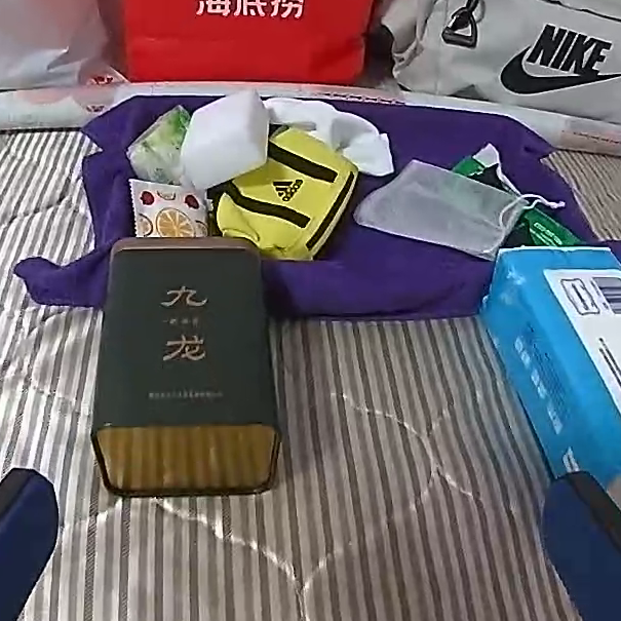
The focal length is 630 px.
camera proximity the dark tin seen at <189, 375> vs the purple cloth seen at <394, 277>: dark tin
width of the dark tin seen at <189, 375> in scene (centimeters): 7.9
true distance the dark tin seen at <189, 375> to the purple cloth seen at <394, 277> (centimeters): 15.4
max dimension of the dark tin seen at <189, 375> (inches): 5.1
